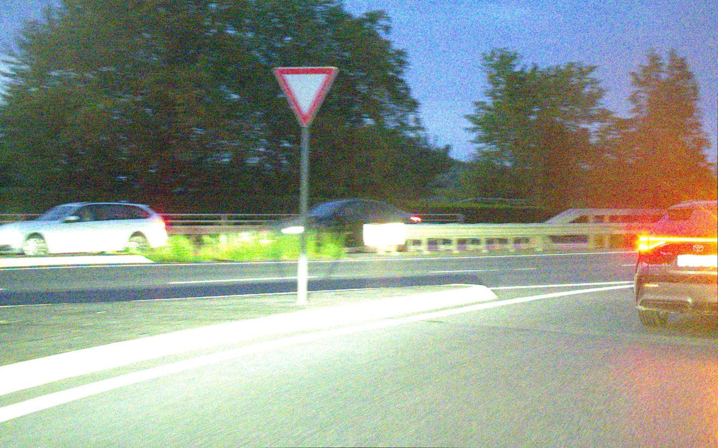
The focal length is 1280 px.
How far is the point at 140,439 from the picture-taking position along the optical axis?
8.23 metres

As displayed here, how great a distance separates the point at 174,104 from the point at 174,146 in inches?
376

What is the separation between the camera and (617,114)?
7478 cm

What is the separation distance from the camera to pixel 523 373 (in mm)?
11761

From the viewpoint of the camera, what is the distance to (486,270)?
26.9m

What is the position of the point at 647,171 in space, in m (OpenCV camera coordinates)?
(16.83, -2.78, 74.13)

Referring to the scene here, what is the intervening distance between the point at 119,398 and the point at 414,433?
8.23ft

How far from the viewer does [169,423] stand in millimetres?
8757

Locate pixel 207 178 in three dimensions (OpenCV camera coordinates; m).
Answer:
(-6.30, -1.73, 54.28)

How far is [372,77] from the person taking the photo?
6107cm

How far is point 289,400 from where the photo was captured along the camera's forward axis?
987 cm

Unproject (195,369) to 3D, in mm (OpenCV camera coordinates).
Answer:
(-1435, 1332, 11416)

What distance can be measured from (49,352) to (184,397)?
1.89 metres

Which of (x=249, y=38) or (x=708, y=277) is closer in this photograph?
(x=708, y=277)

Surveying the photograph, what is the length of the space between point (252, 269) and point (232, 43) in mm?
28110

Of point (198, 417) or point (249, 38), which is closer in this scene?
point (198, 417)

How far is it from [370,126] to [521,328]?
43831mm

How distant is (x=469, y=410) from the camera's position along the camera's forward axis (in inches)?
380

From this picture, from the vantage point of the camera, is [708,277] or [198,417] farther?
[708,277]

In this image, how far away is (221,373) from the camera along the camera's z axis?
36.8 ft

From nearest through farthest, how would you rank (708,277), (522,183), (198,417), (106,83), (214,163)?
(198,417) < (708,277) < (106,83) < (214,163) < (522,183)

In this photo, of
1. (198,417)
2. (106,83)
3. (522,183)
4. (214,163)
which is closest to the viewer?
(198,417)

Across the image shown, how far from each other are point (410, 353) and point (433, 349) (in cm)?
47
